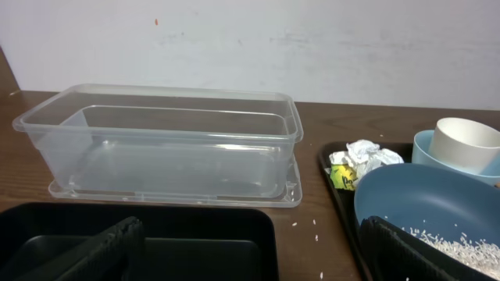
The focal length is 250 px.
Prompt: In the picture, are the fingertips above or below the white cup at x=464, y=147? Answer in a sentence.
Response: In the picture, the fingertips are below the white cup at x=464, y=147.

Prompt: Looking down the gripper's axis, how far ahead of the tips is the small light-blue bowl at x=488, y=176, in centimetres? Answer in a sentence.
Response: Counting only the direction the gripper points, the small light-blue bowl at x=488, y=176 is ahead of the jaw tips by 19.3 centimetres.

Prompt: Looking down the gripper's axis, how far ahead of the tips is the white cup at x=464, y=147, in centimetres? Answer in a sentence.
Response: Counting only the direction the gripper points, the white cup at x=464, y=147 is ahead of the jaw tips by 20.5 centimetres.

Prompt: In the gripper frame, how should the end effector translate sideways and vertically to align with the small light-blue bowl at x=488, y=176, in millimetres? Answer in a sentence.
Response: Move the gripper 297 millimetres to the right and 106 millimetres down.

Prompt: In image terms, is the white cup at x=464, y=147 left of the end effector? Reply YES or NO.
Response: NO.

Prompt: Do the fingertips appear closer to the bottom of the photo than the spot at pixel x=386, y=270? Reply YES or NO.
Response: NO.

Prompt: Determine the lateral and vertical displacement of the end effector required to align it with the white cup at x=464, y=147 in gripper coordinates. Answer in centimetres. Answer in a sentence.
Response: Move the gripper 26.3 centimetres to the right and 7.2 centimetres down.

